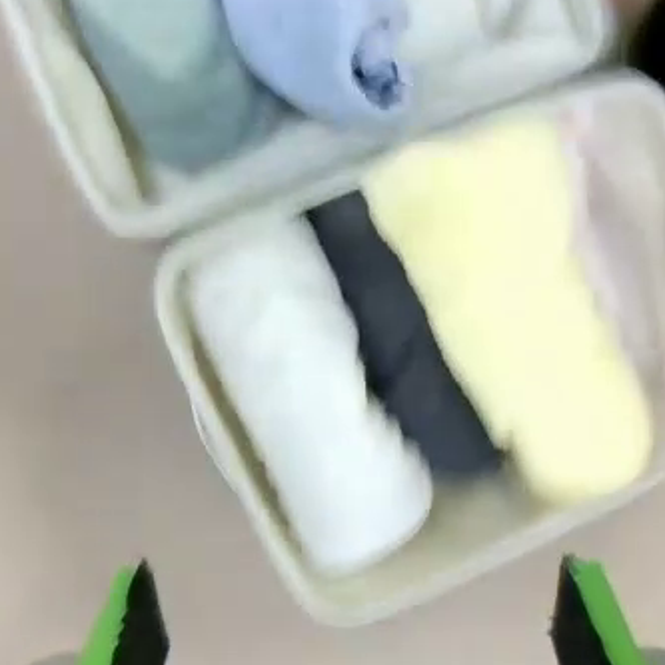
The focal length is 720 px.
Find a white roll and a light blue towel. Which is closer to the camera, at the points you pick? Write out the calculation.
White roll: at (274, 320), depth ≈ 36.0 cm
Light blue towel: at (314, 4), depth ≈ 30.2 cm
Comparison: 30.2 < 36.0
Closer: light blue towel
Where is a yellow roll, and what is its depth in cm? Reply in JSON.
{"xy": [474, 210], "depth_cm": 32.4}
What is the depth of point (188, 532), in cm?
48.2
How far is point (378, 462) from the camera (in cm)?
39.4
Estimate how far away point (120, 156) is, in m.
0.324
